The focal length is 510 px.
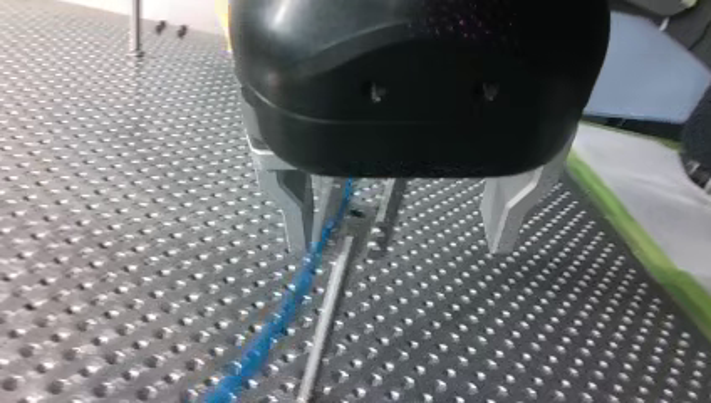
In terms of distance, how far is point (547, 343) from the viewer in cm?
36.0

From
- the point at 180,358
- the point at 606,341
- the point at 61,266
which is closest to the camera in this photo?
the point at 180,358

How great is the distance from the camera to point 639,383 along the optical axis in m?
0.35

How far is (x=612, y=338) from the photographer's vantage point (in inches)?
15.10

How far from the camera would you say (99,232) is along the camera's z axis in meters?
0.34

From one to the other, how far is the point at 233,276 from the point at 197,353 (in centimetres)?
6.8

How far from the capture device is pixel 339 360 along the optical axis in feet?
0.99

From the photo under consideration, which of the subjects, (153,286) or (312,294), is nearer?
(153,286)

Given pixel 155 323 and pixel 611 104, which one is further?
pixel 611 104

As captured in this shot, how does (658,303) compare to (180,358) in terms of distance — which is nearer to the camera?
(180,358)

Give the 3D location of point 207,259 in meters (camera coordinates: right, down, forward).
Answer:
(-0.104, 0.028, 0.346)

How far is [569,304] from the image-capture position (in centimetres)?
40.7

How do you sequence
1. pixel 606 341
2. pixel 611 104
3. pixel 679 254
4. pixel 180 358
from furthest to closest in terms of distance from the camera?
1. pixel 611 104
2. pixel 679 254
3. pixel 606 341
4. pixel 180 358

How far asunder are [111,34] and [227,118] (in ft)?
0.84

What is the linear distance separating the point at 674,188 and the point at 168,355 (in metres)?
0.71

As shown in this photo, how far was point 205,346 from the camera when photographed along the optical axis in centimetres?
28.5

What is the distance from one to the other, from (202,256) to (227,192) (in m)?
0.09

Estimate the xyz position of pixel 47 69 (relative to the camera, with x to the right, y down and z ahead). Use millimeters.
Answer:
(-323, -152, 526)

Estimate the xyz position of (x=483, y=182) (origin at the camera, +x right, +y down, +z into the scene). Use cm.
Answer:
(13.5, -3.9, 56.0)

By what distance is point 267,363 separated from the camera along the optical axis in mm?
287

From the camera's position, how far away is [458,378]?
312 millimetres

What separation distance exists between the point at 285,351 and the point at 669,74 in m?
1.05

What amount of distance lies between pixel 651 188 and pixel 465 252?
40.6 centimetres
